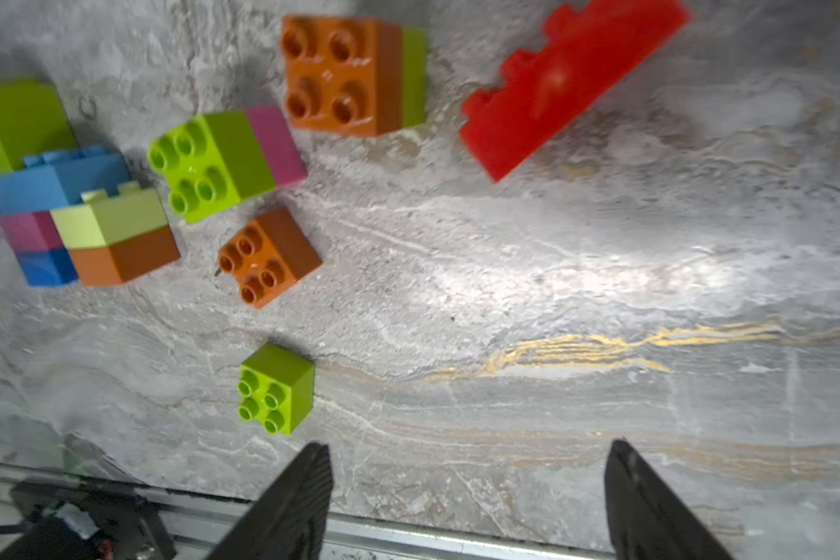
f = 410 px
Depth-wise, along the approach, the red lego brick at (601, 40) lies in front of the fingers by 0.053 m.
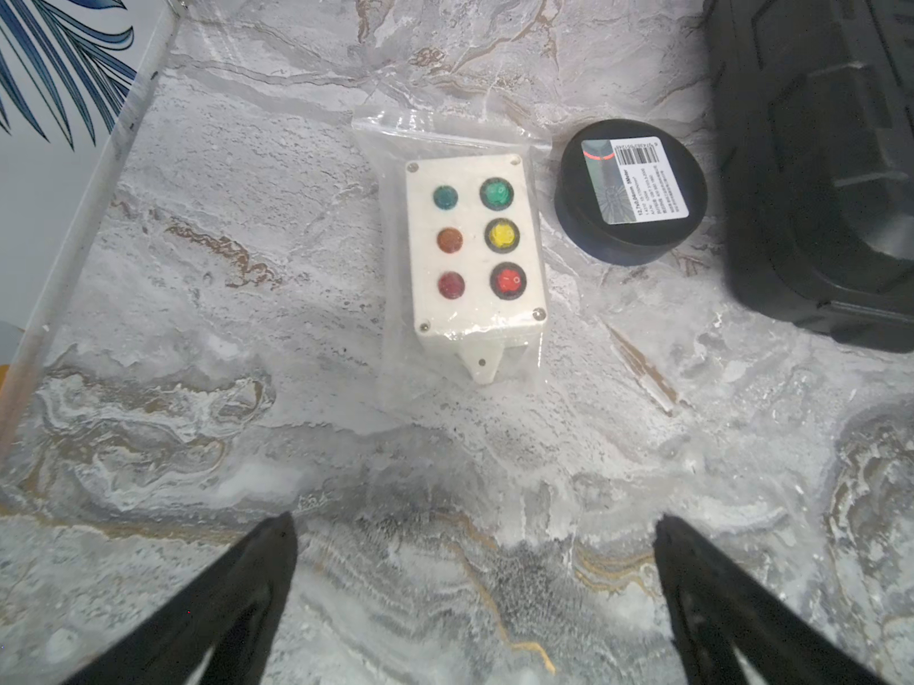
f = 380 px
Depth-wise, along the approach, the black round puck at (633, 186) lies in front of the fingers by 0.158 m.
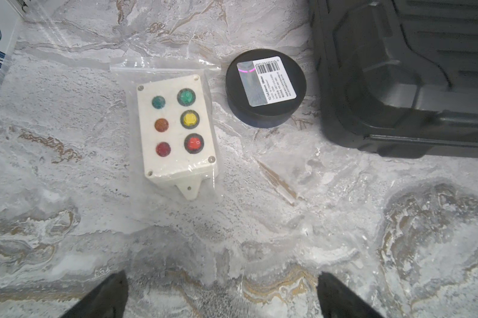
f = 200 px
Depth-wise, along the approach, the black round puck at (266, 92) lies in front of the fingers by 0.153 m.
